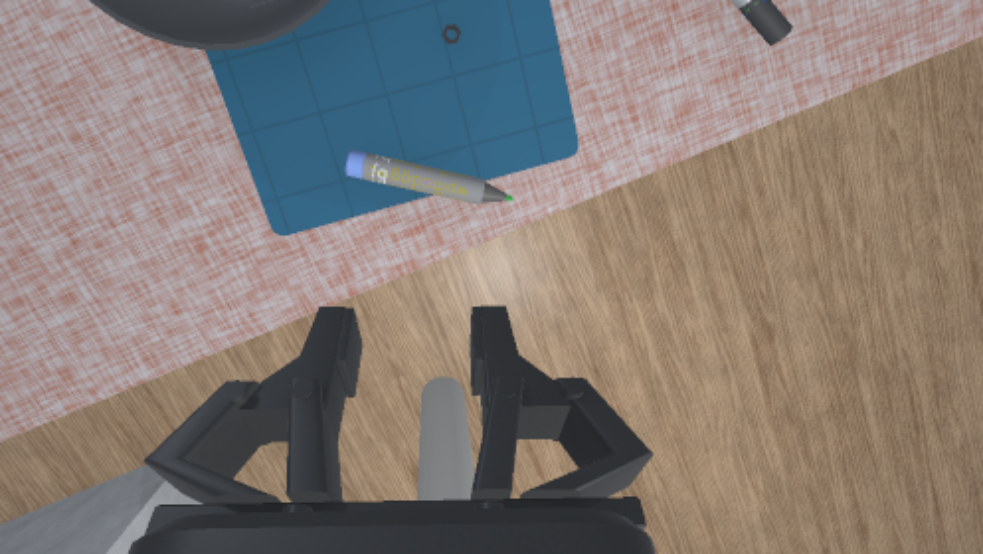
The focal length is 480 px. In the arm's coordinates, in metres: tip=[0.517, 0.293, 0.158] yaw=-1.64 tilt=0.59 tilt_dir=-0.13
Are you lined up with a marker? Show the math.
Marker: at (422, 179)
Spot straight below the gripper: (424, 227)
Offset right in the image ≈ 0.000 m
Offset up in the image ≈ 0.031 m
Image right, in the arm's axes = (cos(yaw), sin(yaw)) = (cos(-1.64), sin(-1.64)) = (-0.069, -0.998)
Image up, in the arm's axes = (-sin(yaw), cos(yaw)) = (0.998, -0.069)
Move = offset right * image right + offset up * image up = 0.000 * (-0.069, -0.998) + 0.031 * (0.998, -0.069) = (0.031, -0.002) m
Target = tip + move = (0.517, 0.293) + (0.031, -0.002) = (0.548, 0.291) m
Length of the move = sqrt(0.031^2 + (-0.002)^2) = 0.031 m
Lined up (within 0.02 m)? 0.031 >= 0.02, so no
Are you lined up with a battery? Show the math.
Battery: at (754, 4)
Spot straight below the gripper: (424, 227)
Offset right in the image ≈ 0.196 m
Offset up in the image ≈ 0.133 m
Image right, in the arm's axes = (cos(yaw), sin(yaw)) = (cos(-1.64), sin(-1.64)) = (-0.069, -0.998)
Image up, in the arm's axes = (-sin(yaw), cos(yaw)) = (0.998, -0.069)
Move = offset right * image right + offset up * image up = 0.196 * (-0.069, -0.998) + 0.133 * (0.998, -0.069) = (0.119, -0.205) m
Target = tip + move = (0.517, 0.293) + (0.119, -0.205) = (0.636, 0.088) m
Length of the move = sqrt(0.119^2 + (-0.205)^2) = 0.237 m
Lined up (within 0.02 m)? 0.237 >= 0.02, so no
